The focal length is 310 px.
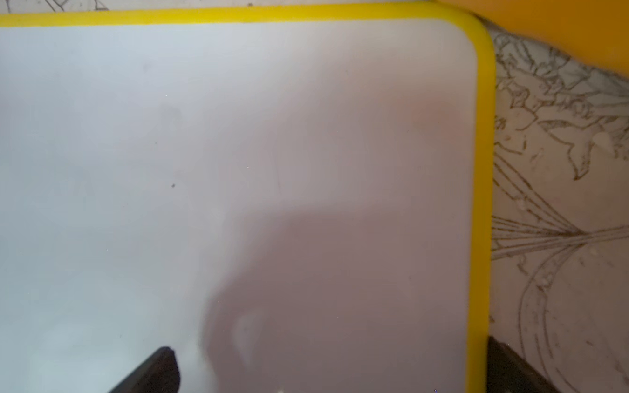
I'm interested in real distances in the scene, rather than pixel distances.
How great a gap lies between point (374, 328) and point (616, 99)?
0.340 feet

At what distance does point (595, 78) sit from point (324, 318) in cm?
11.5

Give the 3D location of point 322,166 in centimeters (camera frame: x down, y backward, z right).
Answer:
(-1.0, -11.2, 0.3)

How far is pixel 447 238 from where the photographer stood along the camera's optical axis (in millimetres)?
102

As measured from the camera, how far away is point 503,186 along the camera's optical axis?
100mm

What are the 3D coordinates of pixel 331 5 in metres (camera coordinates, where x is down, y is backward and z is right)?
(-0.067, -0.116, 0.006)

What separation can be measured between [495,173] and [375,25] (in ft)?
0.21

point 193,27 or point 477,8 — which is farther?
point 193,27

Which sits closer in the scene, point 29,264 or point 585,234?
point 585,234

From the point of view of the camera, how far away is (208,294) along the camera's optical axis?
118 millimetres

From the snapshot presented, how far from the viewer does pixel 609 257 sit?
0.302 feet

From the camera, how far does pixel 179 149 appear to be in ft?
0.41

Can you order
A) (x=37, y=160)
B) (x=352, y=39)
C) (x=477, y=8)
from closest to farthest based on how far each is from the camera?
(x=477, y=8), (x=352, y=39), (x=37, y=160)

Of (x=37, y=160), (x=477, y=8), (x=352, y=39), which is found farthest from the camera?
(x=37, y=160)

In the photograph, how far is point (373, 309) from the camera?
4.15 inches

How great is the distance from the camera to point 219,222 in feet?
0.39

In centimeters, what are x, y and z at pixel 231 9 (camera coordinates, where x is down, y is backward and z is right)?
(-7.0, -12.5, -3.3)

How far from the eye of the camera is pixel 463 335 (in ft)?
0.33

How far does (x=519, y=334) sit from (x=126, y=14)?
18.5cm

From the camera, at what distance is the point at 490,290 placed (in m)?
0.10

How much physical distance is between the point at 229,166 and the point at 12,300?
102 mm

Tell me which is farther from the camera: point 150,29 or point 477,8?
point 150,29

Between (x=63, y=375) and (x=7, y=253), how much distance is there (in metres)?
0.05
